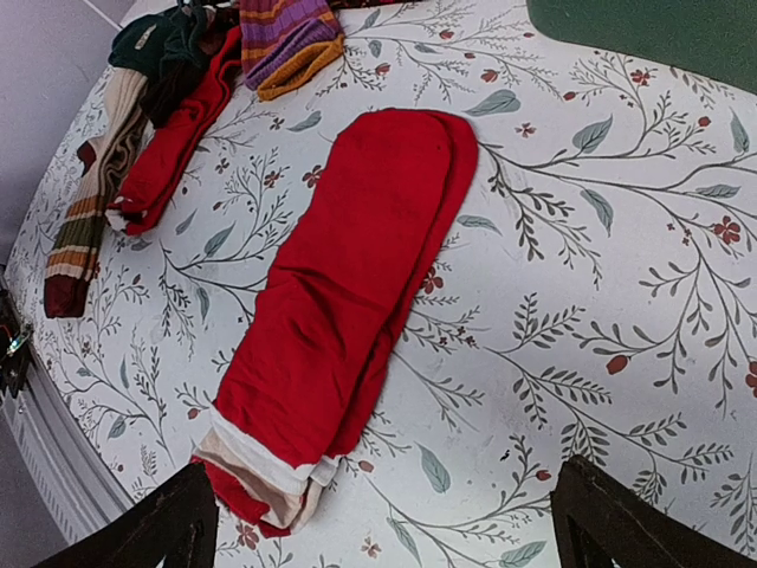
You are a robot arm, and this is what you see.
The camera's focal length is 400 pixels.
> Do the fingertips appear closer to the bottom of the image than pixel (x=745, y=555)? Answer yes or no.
No.
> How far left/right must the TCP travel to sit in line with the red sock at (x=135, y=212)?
It comes to 206 mm to the left.
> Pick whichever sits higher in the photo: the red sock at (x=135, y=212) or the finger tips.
The red sock at (x=135, y=212) is higher in the photo.
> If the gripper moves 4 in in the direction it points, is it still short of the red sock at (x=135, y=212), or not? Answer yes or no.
yes
